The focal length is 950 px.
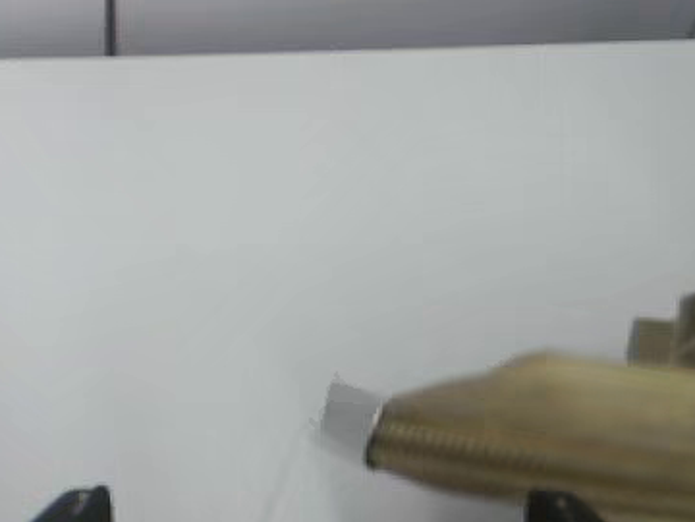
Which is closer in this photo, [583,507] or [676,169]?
[583,507]

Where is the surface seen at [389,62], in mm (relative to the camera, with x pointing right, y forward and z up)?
(20, 479, 98)

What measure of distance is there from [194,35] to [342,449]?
24.3 centimetres

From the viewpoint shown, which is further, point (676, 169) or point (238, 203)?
point (676, 169)

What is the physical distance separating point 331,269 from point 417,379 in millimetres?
60

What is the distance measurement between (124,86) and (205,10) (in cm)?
7.1

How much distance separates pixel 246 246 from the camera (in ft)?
1.277

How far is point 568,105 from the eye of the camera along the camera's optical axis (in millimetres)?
489

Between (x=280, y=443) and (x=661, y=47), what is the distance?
331mm

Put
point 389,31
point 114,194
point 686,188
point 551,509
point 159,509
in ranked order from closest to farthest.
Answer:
point 551,509 → point 159,509 → point 114,194 → point 686,188 → point 389,31

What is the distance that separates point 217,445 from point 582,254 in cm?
19.1

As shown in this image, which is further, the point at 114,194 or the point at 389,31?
the point at 389,31

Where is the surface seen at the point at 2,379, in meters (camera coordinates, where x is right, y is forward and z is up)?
(-0.122, 0.329, -0.042)

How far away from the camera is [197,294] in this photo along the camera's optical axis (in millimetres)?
369

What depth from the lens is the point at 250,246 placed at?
39.0 cm

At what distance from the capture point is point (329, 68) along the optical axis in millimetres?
467

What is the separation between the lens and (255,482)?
32.6cm

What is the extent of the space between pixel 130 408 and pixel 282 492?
6.2 centimetres

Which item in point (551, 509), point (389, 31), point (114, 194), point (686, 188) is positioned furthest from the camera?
point (389, 31)

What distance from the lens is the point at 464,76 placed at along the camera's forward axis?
0.486 m

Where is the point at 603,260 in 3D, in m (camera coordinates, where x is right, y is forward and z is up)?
(0.113, 0.428, 0.000)

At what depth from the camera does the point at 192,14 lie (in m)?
0.474

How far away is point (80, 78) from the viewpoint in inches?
16.83
